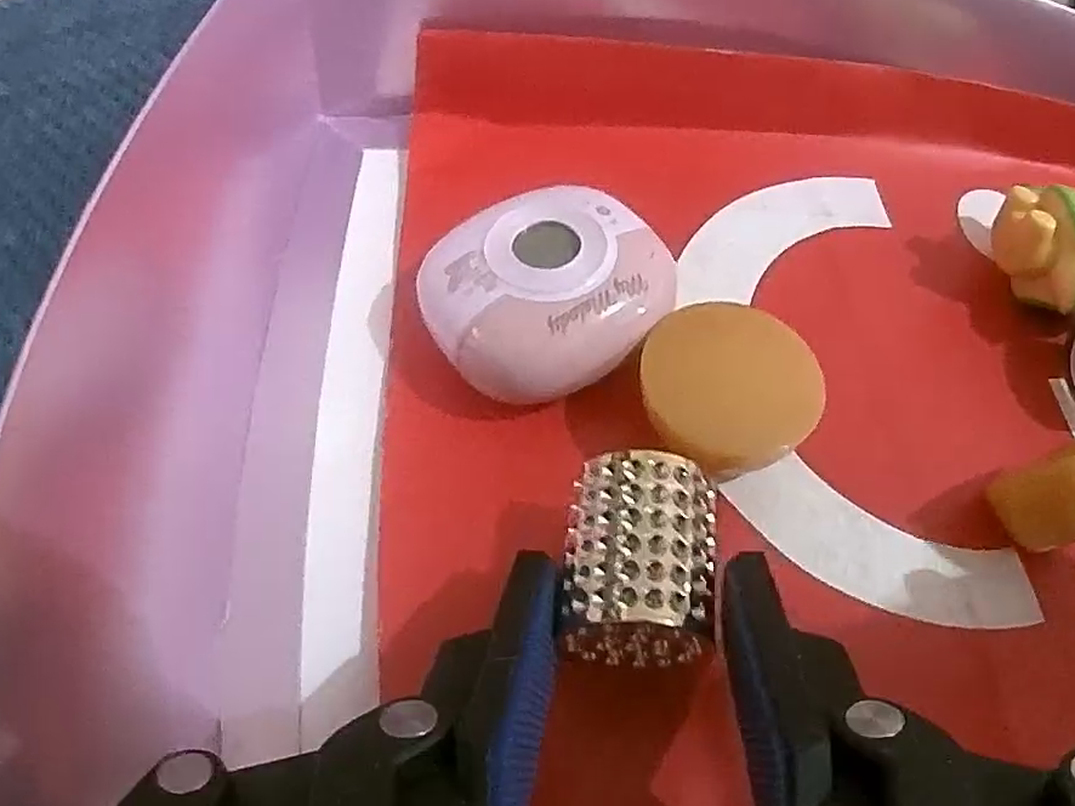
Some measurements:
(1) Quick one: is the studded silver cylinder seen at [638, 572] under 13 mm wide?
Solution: no
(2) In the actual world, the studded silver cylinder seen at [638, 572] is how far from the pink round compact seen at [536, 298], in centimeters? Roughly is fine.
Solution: Close to 6 cm.
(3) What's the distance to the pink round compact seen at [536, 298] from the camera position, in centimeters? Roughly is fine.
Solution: Close to 14 cm.
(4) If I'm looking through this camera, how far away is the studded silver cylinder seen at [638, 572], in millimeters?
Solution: Depth: 110 mm.
